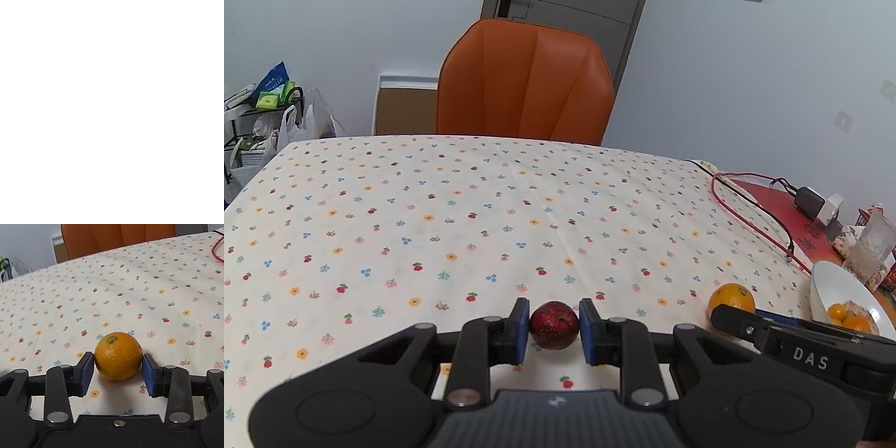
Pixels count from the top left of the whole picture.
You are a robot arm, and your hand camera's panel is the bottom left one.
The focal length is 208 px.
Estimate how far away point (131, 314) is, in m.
0.236
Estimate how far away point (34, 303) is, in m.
0.321
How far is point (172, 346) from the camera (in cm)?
18.0
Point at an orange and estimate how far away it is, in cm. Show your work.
Position in the image: (118, 356)
Edges: (112, 332), (125, 379)
Span in pixels = sqrt((125 - 112)**2 + (379 - 332)**2) = 49 px
Actual span ~ 3.9 cm
Depth = focal length * actual span / span in pixels = 208 * 3.9 / 49 = 16.6 cm
